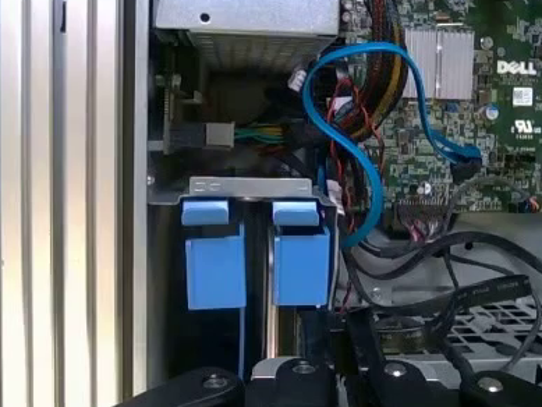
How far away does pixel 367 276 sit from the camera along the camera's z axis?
1.142 ft

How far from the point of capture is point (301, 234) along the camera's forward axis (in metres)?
0.202

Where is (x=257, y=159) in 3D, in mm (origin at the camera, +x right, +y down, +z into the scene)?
(-7, -23, 284)

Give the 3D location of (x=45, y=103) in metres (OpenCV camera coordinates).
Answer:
(-0.138, -0.061, 0.338)

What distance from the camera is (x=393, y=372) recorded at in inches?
4.55

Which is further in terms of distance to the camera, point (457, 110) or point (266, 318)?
point (457, 110)

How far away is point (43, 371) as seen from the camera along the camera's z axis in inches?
13.99

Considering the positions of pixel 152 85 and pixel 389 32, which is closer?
pixel 152 85

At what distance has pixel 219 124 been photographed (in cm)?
24.9

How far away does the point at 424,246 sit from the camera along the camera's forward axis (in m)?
0.338

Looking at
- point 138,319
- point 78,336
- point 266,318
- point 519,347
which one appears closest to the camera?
point 138,319

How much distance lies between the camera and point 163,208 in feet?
0.656

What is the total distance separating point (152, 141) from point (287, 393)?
0.401 ft

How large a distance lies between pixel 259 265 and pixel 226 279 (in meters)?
0.017

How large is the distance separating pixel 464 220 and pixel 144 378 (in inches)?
9.53

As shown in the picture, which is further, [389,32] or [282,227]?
[389,32]

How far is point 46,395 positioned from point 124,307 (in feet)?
0.240

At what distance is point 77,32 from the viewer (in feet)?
1.099

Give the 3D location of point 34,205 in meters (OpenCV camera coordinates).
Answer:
(-0.145, 0.001, 0.344)

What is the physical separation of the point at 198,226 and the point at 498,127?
0.745ft

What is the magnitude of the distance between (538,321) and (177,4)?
22.9 centimetres

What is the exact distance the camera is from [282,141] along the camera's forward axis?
278mm

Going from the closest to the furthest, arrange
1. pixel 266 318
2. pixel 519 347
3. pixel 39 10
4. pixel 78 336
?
1. pixel 266 318
2. pixel 519 347
3. pixel 39 10
4. pixel 78 336
